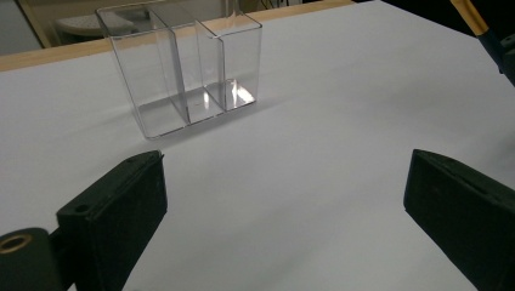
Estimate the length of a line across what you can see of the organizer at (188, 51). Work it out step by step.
True size: about 12.7 cm
Edges: (123, 75), (260, 25)
Size in pixels = sqrt((260 - 123)^2 + (75 - 25)^2) = 146 px
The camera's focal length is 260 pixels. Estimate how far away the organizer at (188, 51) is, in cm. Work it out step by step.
Distance = focal length * true size / size in pixels = 260 * 12.7 / 146 = 22.6 cm
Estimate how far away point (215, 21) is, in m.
0.269
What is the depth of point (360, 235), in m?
0.194
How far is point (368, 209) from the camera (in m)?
0.211
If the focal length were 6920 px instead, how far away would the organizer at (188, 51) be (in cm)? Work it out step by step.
Distance = focal length * true size / size in pixels = 6920 * 12.7 / 146 = 601.9 cm
